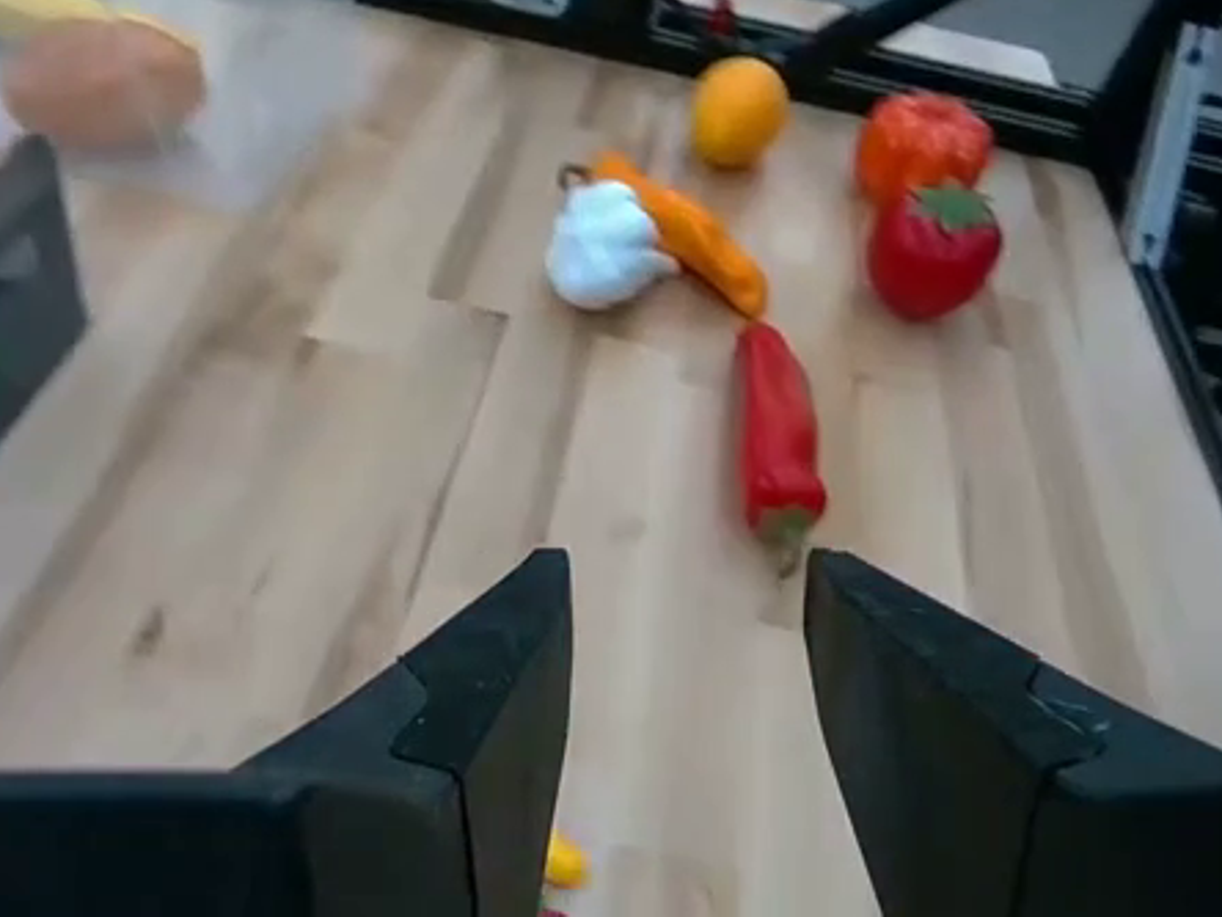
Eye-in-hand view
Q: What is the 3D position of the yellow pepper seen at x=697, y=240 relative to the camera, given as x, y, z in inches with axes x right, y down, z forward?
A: (1.8, -3.8, 18.1)
